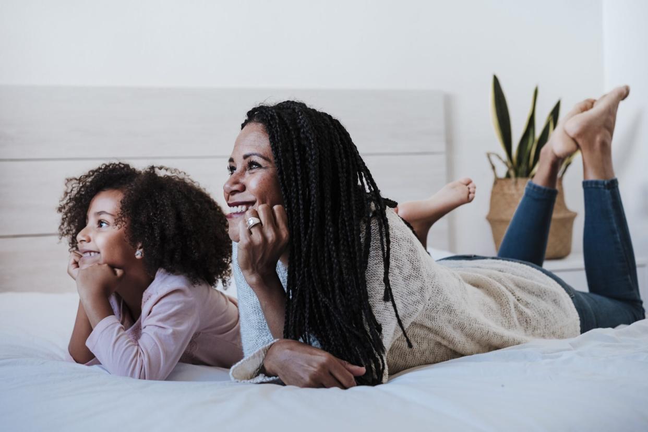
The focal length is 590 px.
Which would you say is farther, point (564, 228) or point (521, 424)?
point (564, 228)

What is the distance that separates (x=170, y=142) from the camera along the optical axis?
240 centimetres

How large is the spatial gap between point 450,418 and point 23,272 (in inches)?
80.9

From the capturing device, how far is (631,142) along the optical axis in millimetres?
2830

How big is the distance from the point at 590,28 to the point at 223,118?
192cm

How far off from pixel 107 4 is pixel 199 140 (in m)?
0.66

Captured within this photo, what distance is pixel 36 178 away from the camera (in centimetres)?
226

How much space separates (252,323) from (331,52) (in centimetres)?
193

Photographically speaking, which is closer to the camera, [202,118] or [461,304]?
[461,304]

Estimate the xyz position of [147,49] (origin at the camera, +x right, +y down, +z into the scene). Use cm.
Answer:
(-73, -69, 245)

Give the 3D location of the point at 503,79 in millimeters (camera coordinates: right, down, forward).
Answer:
(880, -672, 2902)

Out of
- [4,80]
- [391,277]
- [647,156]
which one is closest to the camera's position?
[391,277]

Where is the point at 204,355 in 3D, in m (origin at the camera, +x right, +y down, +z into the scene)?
(-0.24, 0.28, 1.19)

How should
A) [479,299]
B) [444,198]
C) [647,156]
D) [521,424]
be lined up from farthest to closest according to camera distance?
[647,156] > [444,198] > [479,299] > [521,424]

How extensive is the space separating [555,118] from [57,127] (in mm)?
2095

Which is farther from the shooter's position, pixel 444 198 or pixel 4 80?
pixel 4 80

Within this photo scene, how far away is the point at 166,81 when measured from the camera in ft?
8.13

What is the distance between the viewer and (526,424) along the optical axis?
0.61 m

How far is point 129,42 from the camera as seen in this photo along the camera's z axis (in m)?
2.43

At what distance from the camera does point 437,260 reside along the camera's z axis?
5.95ft

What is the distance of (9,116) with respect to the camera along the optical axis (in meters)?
2.22

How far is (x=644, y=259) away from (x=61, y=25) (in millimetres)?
2658

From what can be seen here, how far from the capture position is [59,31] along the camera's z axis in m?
2.35
